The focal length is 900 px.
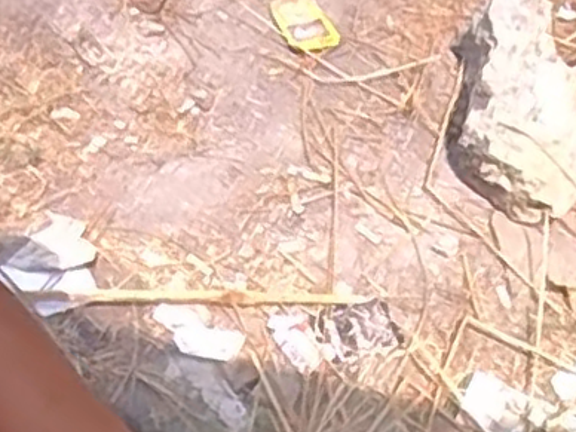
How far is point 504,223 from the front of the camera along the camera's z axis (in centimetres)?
107.4

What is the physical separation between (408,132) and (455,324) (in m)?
0.27

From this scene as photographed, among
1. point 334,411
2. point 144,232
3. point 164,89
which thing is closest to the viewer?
point 334,411

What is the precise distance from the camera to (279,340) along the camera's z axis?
957mm

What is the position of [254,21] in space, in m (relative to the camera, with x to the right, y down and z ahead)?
(-0.044, -0.257, 1.204)

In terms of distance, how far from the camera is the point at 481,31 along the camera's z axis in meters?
1.11

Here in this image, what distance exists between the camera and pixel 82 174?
3.450ft

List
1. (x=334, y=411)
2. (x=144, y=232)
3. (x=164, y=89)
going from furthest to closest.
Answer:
1. (x=164, y=89)
2. (x=144, y=232)
3. (x=334, y=411)

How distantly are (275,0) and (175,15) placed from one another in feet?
0.44

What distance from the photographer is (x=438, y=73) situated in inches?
46.92

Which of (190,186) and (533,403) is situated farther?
(190,186)

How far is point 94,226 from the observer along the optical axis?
3.295 feet

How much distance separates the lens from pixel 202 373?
0.92 meters

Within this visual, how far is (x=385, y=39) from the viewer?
3.987ft

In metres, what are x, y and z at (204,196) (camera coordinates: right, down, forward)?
(-0.097, -0.022, 1.057)

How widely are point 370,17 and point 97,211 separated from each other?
466 millimetres

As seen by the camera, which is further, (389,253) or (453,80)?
(453,80)

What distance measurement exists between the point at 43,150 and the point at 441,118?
0.49m

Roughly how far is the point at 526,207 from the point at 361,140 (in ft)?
0.73

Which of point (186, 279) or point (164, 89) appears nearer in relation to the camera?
point (186, 279)

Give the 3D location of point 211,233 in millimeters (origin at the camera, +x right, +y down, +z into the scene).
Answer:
(-86, 20, 1033)

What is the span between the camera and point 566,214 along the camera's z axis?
1.10 m

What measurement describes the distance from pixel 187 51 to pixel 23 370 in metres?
0.81
